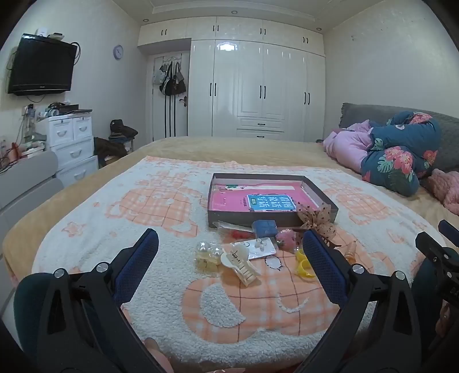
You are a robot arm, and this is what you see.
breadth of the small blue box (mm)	33
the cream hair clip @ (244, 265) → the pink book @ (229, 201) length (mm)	250
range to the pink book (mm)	461
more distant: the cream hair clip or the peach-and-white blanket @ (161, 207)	peach-and-white blanket
